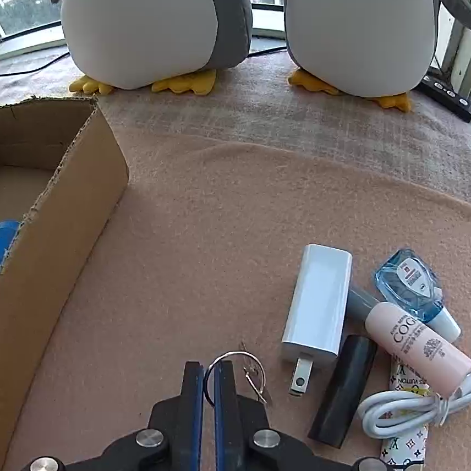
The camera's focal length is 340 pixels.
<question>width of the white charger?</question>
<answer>approx. 0.9 in</answer>
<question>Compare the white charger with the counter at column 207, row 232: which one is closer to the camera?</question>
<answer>the white charger</answer>
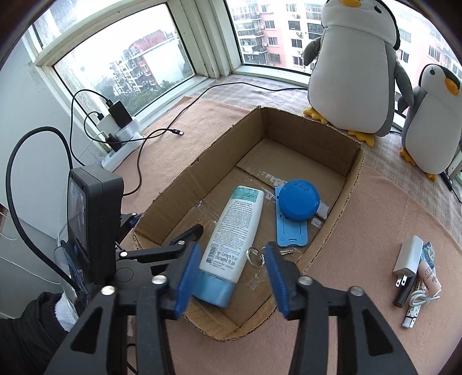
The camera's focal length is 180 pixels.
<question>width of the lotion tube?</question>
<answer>approx. 1.7 in</answer>
